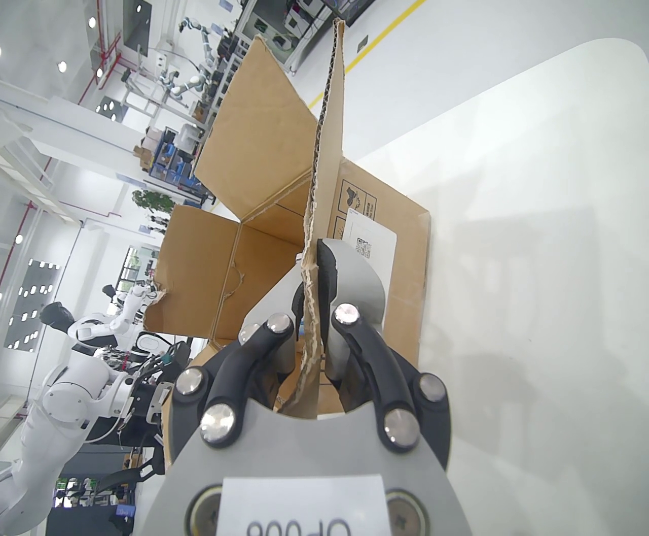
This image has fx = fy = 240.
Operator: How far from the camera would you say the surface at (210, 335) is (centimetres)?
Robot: Approx. 47.1 cm.
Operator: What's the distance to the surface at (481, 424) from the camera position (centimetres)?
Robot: Approx. 20.9 cm.
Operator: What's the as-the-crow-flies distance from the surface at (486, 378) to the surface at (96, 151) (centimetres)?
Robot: Approx. 594.5 cm.
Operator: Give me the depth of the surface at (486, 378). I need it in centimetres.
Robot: Approx. 21.7 cm.
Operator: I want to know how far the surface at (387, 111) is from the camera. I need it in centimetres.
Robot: Approx. 148.5 cm.
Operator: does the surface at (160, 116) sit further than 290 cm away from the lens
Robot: Yes.
